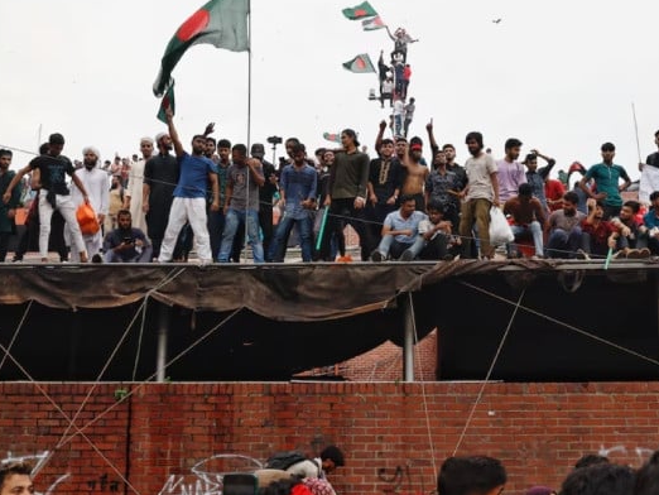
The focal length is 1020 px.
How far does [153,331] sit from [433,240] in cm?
370

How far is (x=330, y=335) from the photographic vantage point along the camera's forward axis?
12.8 metres

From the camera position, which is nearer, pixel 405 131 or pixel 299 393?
pixel 299 393

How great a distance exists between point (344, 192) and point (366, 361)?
7.35 metres

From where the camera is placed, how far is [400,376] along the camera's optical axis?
735 inches

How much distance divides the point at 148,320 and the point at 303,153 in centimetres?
292

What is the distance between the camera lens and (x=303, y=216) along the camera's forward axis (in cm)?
1319

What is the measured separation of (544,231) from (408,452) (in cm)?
383

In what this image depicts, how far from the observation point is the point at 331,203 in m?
13.1

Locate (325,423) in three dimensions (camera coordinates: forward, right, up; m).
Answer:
(11.29, -0.05, -1.96)

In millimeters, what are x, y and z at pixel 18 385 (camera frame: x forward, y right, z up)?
(11526, -3502, -1557)

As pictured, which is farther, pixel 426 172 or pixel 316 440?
pixel 426 172

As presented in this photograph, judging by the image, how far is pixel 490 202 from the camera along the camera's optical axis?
12.8m

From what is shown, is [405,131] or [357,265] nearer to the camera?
[357,265]

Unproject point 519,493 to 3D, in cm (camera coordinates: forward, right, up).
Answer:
(1096, 206, -267)

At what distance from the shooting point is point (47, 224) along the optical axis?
13203mm

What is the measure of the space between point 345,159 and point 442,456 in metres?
4.03

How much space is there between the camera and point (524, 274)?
11.6 meters

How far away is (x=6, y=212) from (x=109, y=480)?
4.25 meters

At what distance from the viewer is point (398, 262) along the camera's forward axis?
1179 cm

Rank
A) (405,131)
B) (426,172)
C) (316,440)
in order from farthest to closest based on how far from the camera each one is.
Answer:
(405,131) > (426,172) > (316,440)

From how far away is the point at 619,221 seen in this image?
12.7 meters

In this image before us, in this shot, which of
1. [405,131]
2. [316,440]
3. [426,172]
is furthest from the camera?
[405,131]
